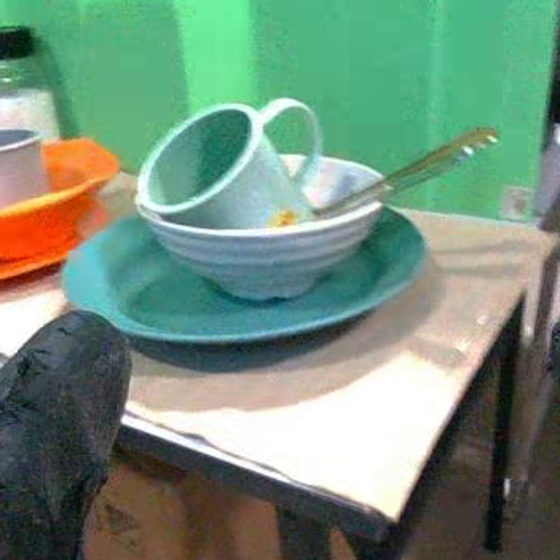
**Question:** width of the mint-green mug seen at (x=219, y=150)? Answer in centimetres. Roughly is fine. Don't use digits.
**Answer:** Ten centimetres

**Question:** Between the thin metal utensil handle seen at (x=481, y=138) and the orange bowl seen at (x=37, y=225), which is further from where the shot was taken?
**Answer:** The orange bowl

